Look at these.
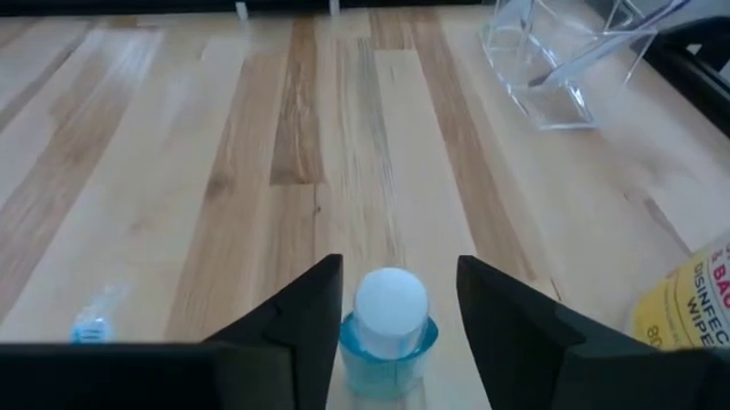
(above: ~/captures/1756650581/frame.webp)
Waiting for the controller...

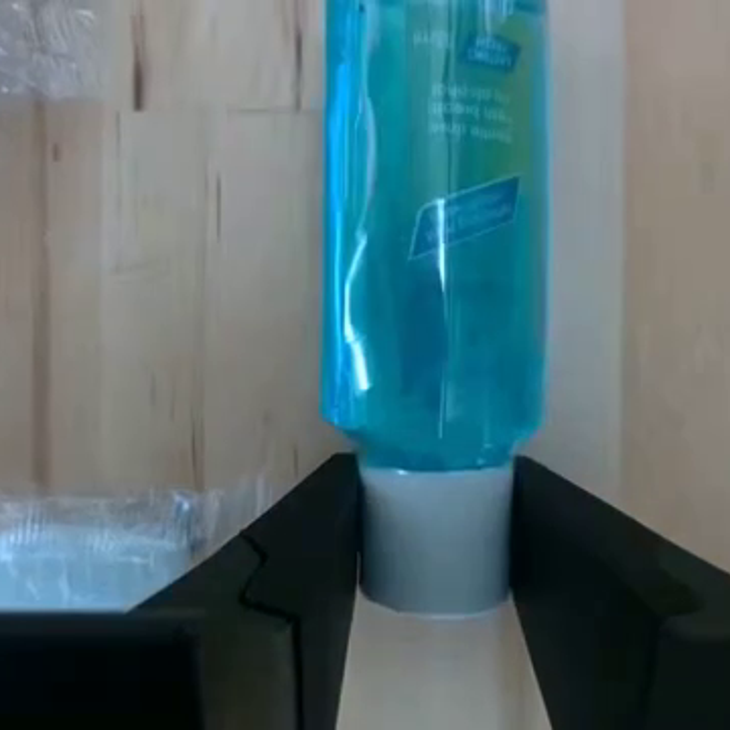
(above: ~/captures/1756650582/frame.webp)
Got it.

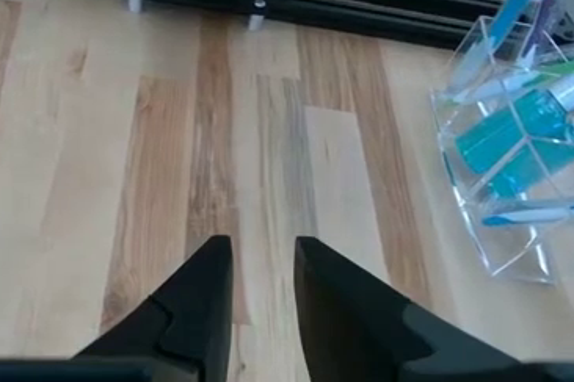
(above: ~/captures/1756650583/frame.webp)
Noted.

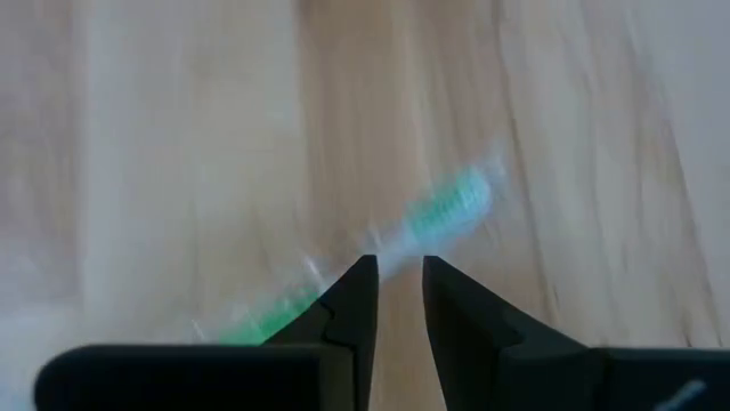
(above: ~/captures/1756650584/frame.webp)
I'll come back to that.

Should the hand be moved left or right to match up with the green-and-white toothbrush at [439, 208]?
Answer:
right
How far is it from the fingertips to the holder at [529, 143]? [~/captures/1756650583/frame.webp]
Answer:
roughly 30.0 cm
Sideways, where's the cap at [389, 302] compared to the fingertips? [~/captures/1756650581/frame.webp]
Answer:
left: 0.3 cm
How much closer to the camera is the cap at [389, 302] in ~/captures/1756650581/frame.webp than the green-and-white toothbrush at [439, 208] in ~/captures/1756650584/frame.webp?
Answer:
2.1 cm
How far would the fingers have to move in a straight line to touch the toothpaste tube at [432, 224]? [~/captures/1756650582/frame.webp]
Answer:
roughly 4.4 cm
